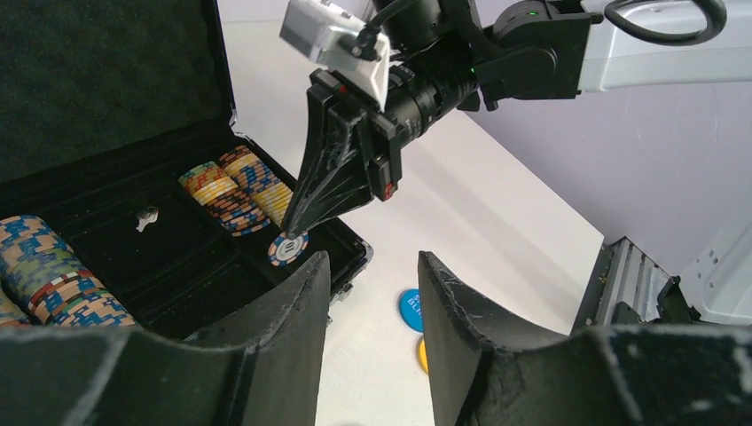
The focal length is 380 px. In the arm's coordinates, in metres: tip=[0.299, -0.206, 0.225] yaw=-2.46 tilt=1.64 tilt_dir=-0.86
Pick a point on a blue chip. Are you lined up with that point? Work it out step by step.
Blue chip: at (411, 312)
Spot straight below the gripper: (262, 414)
Gap right in the picture ~ 0.136 m
Gap up in the picture ~ 0.117 m
Picture right, in the arm's axes = (cos(yaw), sin(yaw)) = (cos(-2.46), sin(-2.46)) = (-0.777, -0.630)
Picture up, in the arm's axes = (-sin(yaw), cos(yaw)) = (0.630, -0.777)
Move = gap right * picture right + gap up * picture up = 0.136 * (-0.777, -0.630) + 0.117 * (0.630, -0.777) = (-0.032, -0.177) m
Target = tip + move = (0.299, -0.206) + (-0.032, -0.177) = (0.267, -0.383) m
Distance to move = sqrt((-0.032)**2 + (-0.177)**2) = 0.180 m
Lined up (within 0.02 m)? 0.180 >= 0.02, so no
